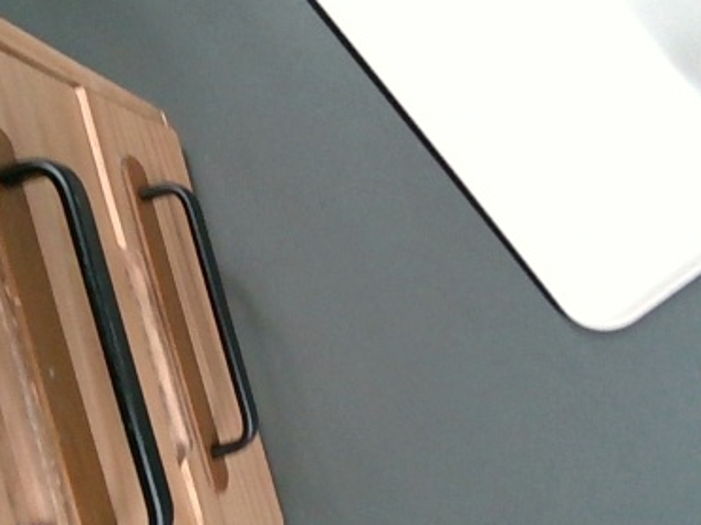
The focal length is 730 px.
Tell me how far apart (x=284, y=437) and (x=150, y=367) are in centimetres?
19.0

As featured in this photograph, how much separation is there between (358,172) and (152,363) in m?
0.22

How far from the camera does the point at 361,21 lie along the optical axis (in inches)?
21.42

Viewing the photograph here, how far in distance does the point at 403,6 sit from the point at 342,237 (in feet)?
0.57

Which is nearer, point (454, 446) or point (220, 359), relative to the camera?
point (220, 359)

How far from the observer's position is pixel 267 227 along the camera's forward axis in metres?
0.56

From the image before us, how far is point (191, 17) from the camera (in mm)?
559

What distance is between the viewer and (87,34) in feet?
1.86

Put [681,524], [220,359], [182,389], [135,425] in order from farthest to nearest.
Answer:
[681,524] > [220,359] > [182,389] > [135,425]

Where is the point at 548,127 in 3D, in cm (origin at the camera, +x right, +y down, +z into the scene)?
(14.1, -9.6, 53.4)

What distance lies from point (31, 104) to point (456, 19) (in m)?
0.32

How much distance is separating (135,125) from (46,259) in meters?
0.18

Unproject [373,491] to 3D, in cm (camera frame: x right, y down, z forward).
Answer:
(1.7, 17.8, 55.7)

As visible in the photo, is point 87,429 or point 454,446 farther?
point 454,446

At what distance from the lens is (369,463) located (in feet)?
1.83

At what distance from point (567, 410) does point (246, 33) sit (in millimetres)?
370

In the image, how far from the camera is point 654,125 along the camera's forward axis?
52.7 centimetres

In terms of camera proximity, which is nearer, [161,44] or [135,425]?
[135,425]

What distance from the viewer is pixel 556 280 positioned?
0.54 m

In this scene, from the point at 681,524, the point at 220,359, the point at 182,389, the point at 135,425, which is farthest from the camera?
the point at 681,524

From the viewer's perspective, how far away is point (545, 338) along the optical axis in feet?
1.77

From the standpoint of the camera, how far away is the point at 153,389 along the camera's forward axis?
39.9 centimetres

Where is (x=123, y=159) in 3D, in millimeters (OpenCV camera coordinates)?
(-134, -60, 423)
